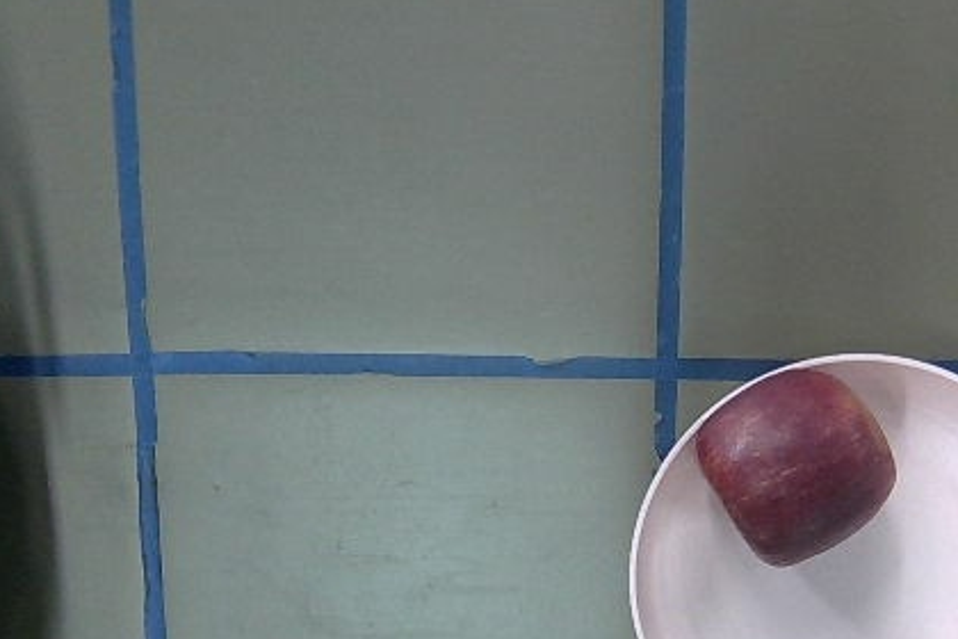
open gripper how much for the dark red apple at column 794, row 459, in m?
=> about 0.07m
